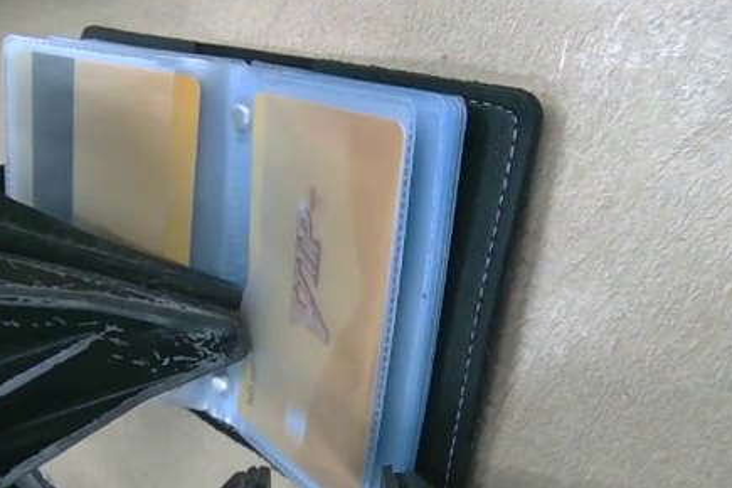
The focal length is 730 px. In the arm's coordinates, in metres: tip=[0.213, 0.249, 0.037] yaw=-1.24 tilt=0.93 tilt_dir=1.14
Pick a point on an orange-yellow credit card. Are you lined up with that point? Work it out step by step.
Orange-yellow credit card: pixel (330, 150)
Spot straight below the gripper: (369, 436)
Gap right in the picture ≈ -0.010 m
Gap up in the picture ≈ 0.060 m
Picture right, in the arm's axes = (cos(yaw), sin(yaw)) = (cos(-1.24), sin(-1.24)) = (0.325, -0.946)
Picture up, in the arm's axes = (-sin(yaw), cos(yaw)) = (0.946, 0.325)
Move = gap right × picture right + gap up × picture up = -0.010 × (0.325, -0.946) + 0.060 × (0.946, 0.325) = (0.054, 0.029) m
Goal = tip + move = (0.213, 0.249) + (0.054, 0.029) = (0.267, 0.278) m
Length of the move = √(0.054² + 0.029²) = 0.061 m
Lined up (within 0.02 m)? 0.061 ≥ 0.02, so no
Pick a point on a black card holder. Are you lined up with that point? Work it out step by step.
Black card holder: pixel (503, 108)
Spot straight below the gripper: (369, 436)
Gap right in the picture ≈ 0.025 m
Gap up in the picture ≈ 0.067 m
Picture right, in the arm's axes = (cos(yaw), sin(yaw)) = (cos(-1.24), sin(-1.24)) = (0.325, -0.946)
Picture up, in the arm's axes = (-sin(yaw), cos(yaw)) = (0.946, 0.325)
Move = gap right × picture right + gap up × picture up = 0.025 × (0.325, -0.946) + 0.067 × (0.946, 0.325) = (0.072, -0.002) m
Goal = tip + move = (0.213, 0.249) + (0.072, -0.002) = (0.285, 0.247) m
Length of the move = √(0.072² + (-0.002)²) = 0.072 m
Lined up (within 0.02 m)? 0.072 ≥ 0.02, so no
